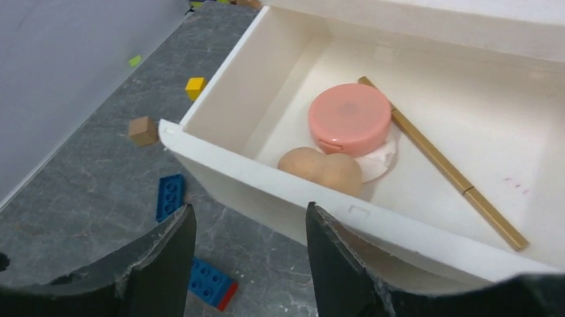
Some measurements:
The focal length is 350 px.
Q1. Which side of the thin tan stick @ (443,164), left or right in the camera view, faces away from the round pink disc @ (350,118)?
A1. right

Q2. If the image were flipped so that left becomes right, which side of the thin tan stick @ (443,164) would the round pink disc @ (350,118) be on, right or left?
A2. right

